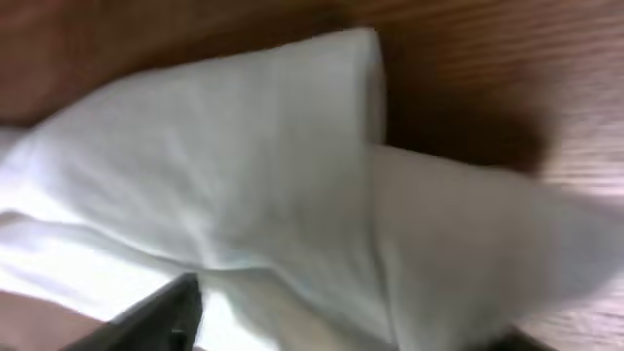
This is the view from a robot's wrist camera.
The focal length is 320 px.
Determine, in the wrist camera frame, whether the TCP must shift up or down to point straight at the white fabric at (293,175). -> up
